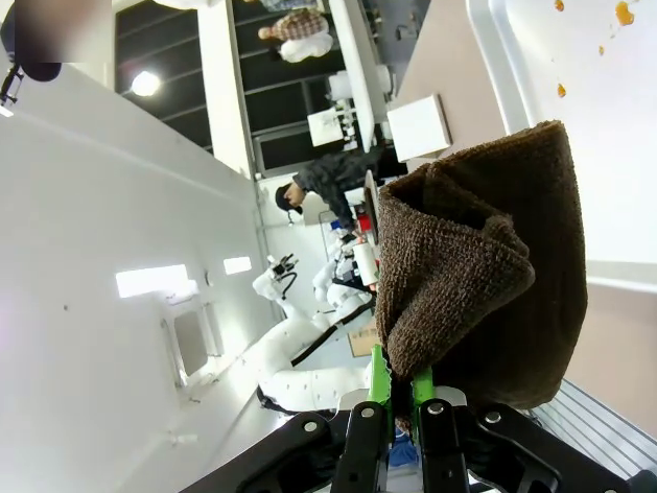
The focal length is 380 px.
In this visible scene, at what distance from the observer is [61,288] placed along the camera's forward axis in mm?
1808

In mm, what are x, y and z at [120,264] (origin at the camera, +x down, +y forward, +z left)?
(124, 2482, 1504)

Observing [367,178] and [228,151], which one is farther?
[228,151]

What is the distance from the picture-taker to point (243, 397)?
4.031 metres

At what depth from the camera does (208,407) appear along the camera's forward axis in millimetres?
3154

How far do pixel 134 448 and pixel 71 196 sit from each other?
167.4 centimetres

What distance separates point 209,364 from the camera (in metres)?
3.489

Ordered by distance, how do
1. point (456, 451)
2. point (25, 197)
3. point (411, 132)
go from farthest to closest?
point (25, 197) → point (411, 132) → point (456, 451)

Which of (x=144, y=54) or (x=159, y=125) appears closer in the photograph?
(x=159, y=125)

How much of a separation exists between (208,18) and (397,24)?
4.632 m

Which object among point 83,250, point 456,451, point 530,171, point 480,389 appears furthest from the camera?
point 83,250

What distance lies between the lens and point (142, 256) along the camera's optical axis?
2816mm

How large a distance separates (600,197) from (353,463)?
32.2 cm

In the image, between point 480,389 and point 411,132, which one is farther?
point 411,132

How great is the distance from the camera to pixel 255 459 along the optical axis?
0.084 metres

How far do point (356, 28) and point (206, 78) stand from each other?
189.09 inches

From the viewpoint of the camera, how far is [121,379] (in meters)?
2.128

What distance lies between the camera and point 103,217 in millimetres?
2395

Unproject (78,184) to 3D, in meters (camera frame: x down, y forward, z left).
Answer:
(-0.430, 2.169, 1.679)

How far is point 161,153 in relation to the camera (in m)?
3.538

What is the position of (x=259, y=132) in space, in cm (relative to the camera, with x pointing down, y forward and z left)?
(-208.5, 665.9, 124.9)

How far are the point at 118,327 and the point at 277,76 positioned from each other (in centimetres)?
550.8

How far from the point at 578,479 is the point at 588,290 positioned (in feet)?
1.079
